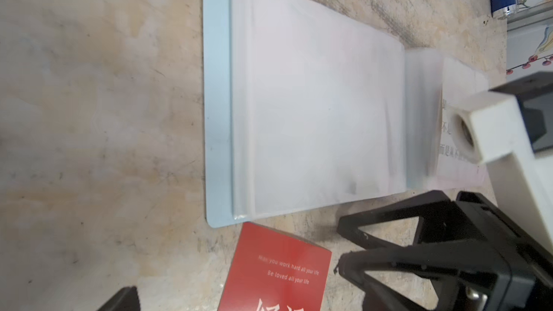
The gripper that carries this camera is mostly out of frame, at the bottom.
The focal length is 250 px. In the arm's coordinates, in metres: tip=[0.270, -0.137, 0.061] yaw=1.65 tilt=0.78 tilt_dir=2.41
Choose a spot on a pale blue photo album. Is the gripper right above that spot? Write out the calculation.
Pale blue photo album: at (215, 97)
Where the gripper would land: (197, 262)
Error right in the picture: about 0.010 m
Error up in the picture: about 0.086 m
Picture right, in the arm's axes = (cos(yaw), sin(yaw)) = (cos(1.65), sin(1.65)) = (-0.079, 0.997)
Picture up, in the arm's axes = (-sin(yaw), cos(yaw)) = (-0.997, -0.079)
Move = error right * picture right + error up * picture up = 0.010 * (-0.079, 0.997) + 0.086 * (-0.997, -0.079) = (-0.087, 0.003) m
Target = tip + move = (0.270, -0.137) + (-0.087, 0.003) = (0.183, -0.134) m
Length of the move = sqrt((-0.087)^2 + 0.003^2) = 0.087 m
Lined up (within 0.02 m)? 0.087 >= 0.02, so no
